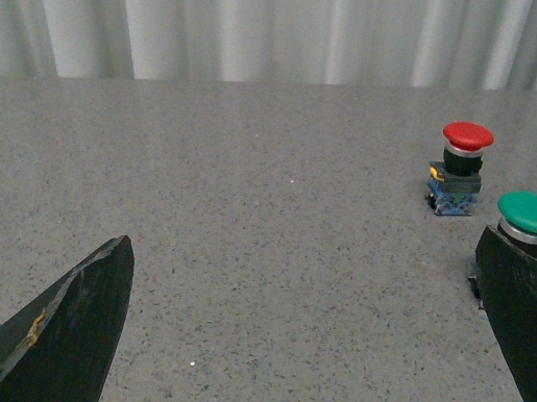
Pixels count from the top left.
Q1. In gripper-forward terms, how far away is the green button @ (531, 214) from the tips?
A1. 0.118 m.

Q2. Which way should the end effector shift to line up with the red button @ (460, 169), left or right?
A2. Right.

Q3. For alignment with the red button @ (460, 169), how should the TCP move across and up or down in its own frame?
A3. Right by 0.158 m and down by 0.111 m.

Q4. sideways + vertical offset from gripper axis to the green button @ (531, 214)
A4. Right by 0.153 m and down by 0.082 m.

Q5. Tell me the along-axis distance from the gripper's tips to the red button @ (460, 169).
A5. 0.216 m.

